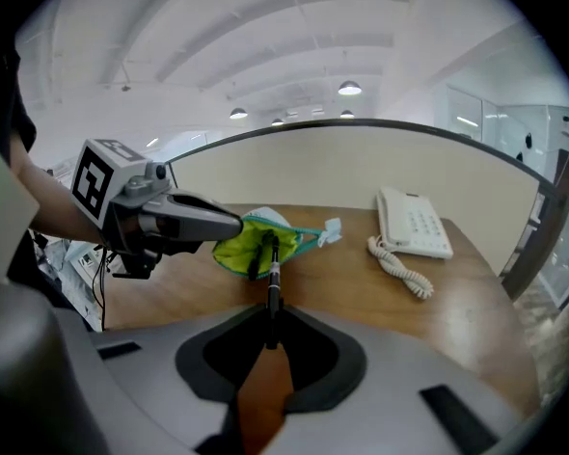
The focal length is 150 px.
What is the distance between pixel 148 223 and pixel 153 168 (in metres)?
0.068

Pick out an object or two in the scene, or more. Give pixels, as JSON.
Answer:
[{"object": "black pen", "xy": [273, 285]}]

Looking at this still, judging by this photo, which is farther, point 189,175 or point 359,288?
point 189,175

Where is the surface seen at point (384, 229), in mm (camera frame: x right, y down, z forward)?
(217, 4, 283)

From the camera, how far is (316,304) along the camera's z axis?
193 mm

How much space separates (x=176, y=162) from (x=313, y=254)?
84.1cm

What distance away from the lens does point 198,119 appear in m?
3.407

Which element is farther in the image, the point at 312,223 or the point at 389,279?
the point at 312,223

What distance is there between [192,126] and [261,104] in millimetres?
2419

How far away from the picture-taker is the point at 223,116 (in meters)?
3.874

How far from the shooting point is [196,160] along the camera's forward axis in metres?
0.589

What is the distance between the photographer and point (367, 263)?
25.0cm

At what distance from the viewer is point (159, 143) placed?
10.087 ft

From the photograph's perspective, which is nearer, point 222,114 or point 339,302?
point 339,302

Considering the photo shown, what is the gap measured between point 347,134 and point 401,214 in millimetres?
269

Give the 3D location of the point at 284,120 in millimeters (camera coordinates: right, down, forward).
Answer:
(11, -3635, 4299)

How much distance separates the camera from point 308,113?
3.992 m

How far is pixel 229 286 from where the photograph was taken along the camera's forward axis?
0.234 meters
